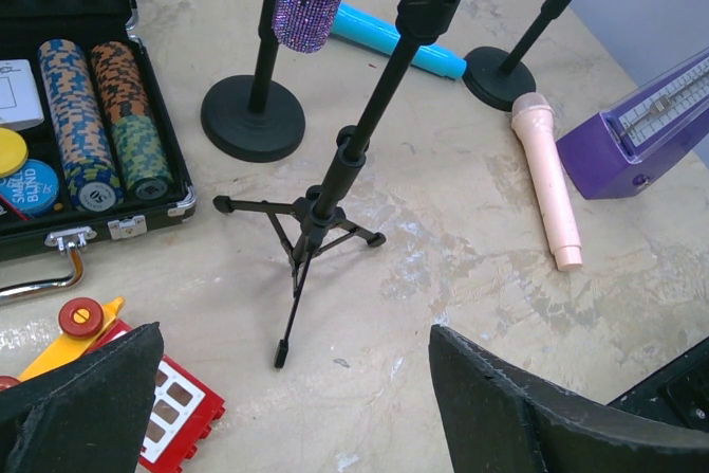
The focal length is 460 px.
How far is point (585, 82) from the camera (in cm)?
69.4
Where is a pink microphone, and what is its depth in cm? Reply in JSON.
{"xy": [532, 111], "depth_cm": 55.5}
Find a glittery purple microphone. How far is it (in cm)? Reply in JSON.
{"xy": [298, 29], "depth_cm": 28.4}
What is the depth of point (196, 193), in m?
0.391
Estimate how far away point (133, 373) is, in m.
0.121
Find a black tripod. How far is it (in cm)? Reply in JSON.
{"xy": [320, 208], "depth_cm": 32.6}
